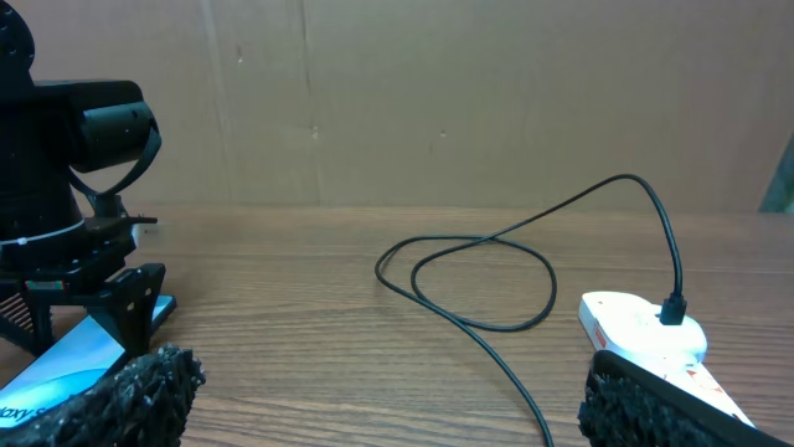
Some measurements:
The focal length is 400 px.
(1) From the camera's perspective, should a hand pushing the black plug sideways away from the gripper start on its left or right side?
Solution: left
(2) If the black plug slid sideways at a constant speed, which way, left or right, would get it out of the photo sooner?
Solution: right
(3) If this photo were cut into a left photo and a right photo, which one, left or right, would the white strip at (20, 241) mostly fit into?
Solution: left
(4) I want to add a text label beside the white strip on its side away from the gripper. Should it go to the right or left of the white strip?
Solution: left
